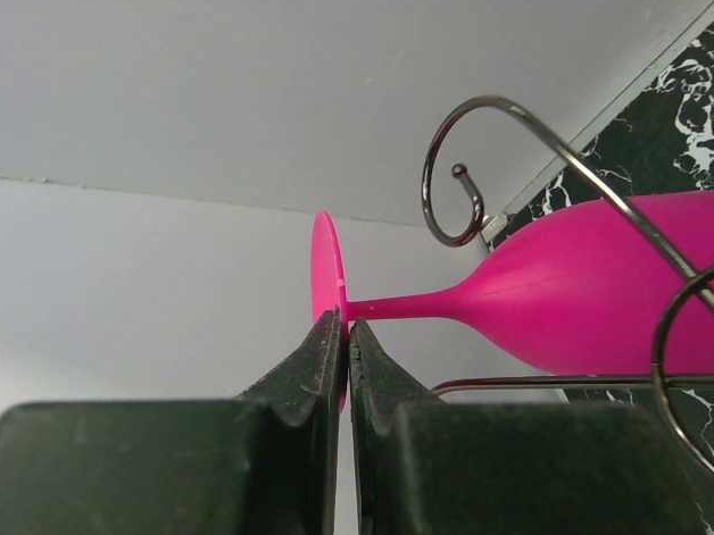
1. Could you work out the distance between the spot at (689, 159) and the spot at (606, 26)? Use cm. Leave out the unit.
14.2
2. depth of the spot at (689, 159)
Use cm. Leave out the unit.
39.5
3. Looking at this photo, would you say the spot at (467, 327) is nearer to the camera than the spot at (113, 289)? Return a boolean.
false
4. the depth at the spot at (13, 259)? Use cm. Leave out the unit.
35.7
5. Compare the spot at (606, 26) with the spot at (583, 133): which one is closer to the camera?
spot at (606, 26)
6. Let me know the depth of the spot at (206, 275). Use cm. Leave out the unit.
42.5
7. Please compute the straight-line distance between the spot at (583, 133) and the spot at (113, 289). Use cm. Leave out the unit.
50.3
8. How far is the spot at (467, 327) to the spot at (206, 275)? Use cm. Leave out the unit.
30.3
